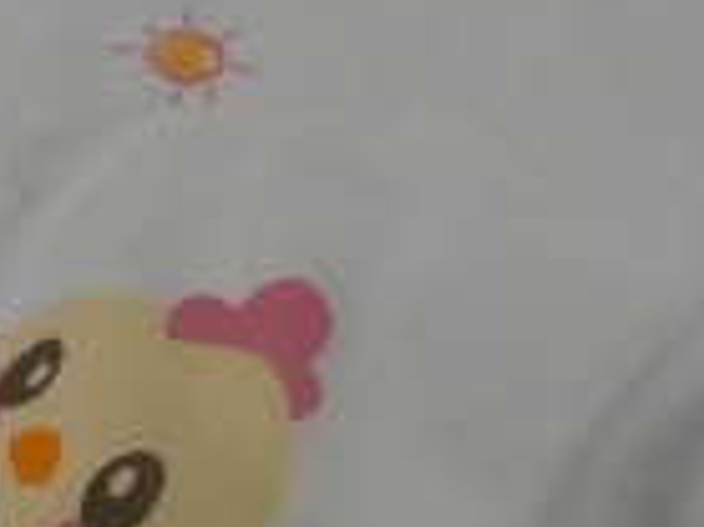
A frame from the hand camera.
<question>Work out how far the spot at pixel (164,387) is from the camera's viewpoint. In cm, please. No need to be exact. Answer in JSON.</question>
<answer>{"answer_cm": 16}</answer>
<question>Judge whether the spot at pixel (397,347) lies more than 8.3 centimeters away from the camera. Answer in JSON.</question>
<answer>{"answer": true}</answer>
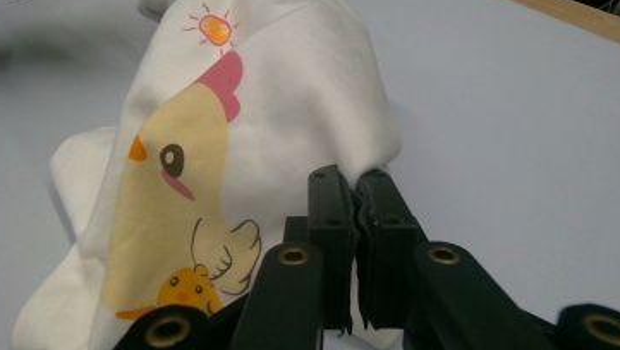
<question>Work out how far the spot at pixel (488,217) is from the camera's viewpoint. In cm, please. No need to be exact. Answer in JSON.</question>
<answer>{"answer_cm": 20}</answer>
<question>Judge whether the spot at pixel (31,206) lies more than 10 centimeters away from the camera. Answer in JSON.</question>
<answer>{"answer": true}</answer>
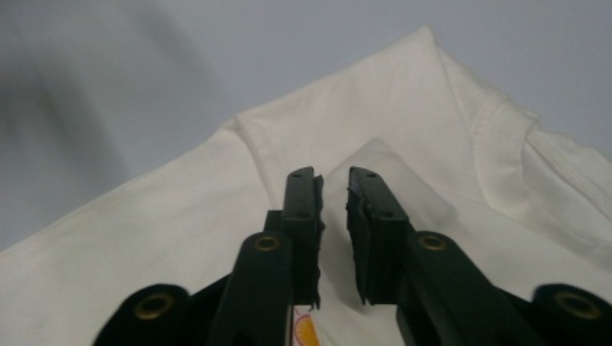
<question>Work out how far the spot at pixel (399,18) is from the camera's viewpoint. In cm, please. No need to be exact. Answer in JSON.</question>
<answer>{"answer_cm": 21}</answer>
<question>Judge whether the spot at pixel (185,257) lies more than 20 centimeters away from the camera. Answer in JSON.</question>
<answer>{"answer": false}</answer>
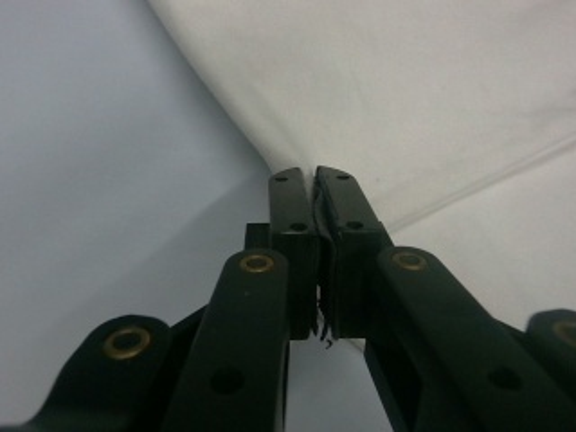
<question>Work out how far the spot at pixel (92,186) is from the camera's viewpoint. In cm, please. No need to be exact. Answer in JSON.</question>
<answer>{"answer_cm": 11}</answer>
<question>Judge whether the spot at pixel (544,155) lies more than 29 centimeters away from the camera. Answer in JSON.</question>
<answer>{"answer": false}</answer>
